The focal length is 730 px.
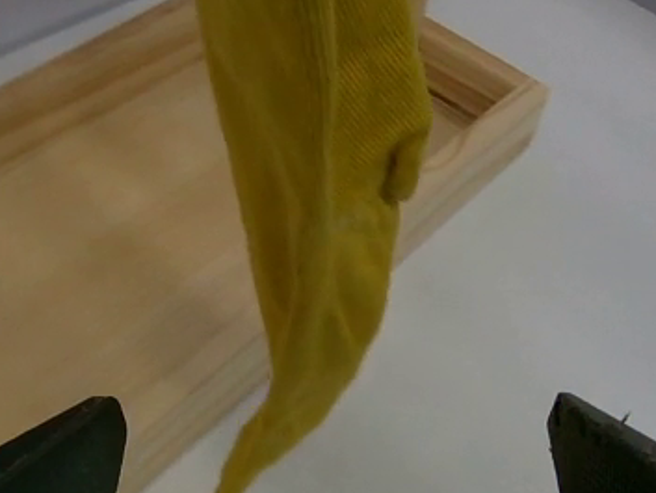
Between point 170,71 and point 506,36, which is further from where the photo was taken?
point 506,36

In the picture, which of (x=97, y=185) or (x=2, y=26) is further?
(x=2, y=26)

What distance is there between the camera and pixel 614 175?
50.6 cm

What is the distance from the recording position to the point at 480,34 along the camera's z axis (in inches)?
23.69

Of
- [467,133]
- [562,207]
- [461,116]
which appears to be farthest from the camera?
[461,116]

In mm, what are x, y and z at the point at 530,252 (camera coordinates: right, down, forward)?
(126, 4, 456)

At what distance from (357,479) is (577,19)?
17.84 inches

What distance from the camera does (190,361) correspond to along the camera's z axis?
331 mm

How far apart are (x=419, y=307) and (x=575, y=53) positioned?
294 mm

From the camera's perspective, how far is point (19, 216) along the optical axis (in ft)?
1.441

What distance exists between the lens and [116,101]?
50.2cm

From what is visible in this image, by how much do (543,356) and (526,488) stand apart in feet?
0.267

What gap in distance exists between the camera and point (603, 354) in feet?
1.346

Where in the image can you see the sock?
[314,172]

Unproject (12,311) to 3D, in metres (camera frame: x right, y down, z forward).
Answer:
(-0.174, 0.036, 0.396)

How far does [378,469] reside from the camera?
356mm

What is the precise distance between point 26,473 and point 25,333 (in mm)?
309

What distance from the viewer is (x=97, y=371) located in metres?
0.376
